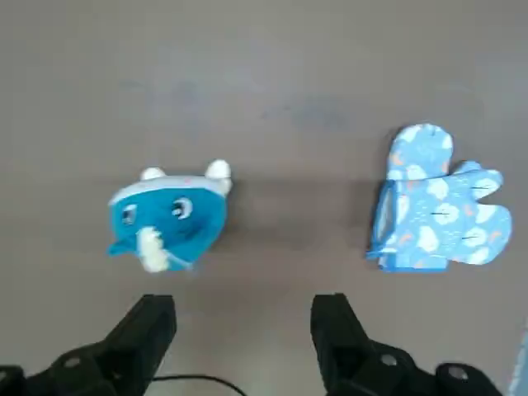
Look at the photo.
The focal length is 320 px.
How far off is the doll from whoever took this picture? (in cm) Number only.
34.8
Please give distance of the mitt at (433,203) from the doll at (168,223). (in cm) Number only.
42.1
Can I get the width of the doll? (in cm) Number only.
13.9
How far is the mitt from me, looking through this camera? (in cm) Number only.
52.3
